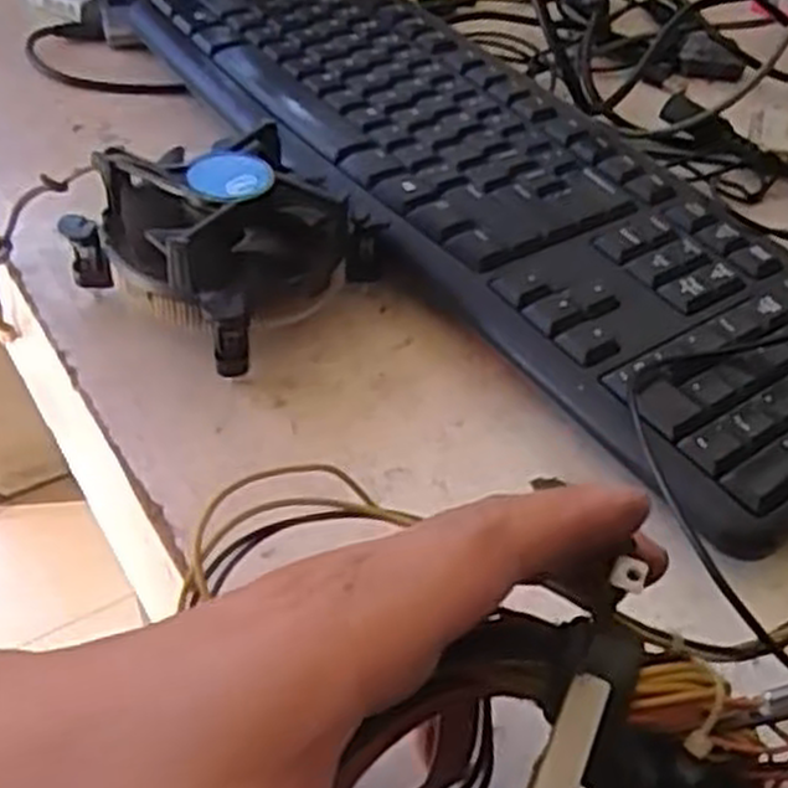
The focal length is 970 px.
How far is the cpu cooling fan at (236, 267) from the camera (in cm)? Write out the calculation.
Edge pixels: (115, 145), (282, 321)
True size: about 9.3 cm
Size in pixels = sqrt((282 - 115)^2 + (321 - 145)^2) = 243 px
Depth = focal length * true size / size in pixels = 970 * 9.3 / 243 = 37.1 cm
